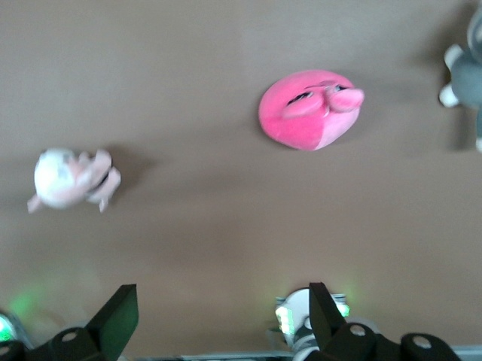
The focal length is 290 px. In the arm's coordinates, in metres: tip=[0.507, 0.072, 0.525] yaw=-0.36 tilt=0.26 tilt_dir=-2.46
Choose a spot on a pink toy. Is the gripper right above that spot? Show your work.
Pink toy: pixel (310, 107)
Going straight down, the gripper lands at: (266, 130)
Offset right in the picture ≈ 0.077 m
Offset up in the picture ≈ 0.068 m
Picture right, in the arm's axes = (cos(yaw), sin(yaw)) = (cos(-0.36), sin(-0.36)) = (0.936, -0.352)
Picture up, in the arm's axes = (-sin(yaw), cos(yaw)) = (0.352, 0.936)
Move = offset right × picture right + offset up × picture up = 0.077 × (0.936, -0.352) + 0.068 × (0.352, 0.936) = (0.096, 0.037) m
Target = tip + move = (0.507, 0.072) + (0.096, 0.037) = (0.603, 0.109) m
Length of the move = √(0.096² + 0.037²) = 0.103 m
Lined up (within 0.02 m)? 0.103 ≥ 0.02, so no
